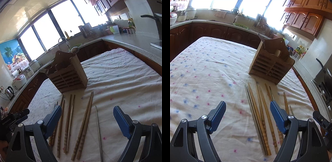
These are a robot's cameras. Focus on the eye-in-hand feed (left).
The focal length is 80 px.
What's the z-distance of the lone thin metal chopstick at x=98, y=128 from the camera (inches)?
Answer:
It's about 6.3 inches away.
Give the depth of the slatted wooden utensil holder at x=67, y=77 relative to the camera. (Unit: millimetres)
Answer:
Its depth is about 307 millimetres.
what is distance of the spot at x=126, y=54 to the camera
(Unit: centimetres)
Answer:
Its depth is about 39.7 centimetres.
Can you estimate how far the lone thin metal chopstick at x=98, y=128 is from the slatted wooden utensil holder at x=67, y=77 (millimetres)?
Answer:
Best guess: 218 millimetres.
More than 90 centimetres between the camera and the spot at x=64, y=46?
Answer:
Yes.
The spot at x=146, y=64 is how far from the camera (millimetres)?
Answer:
Around 249 millimetres.
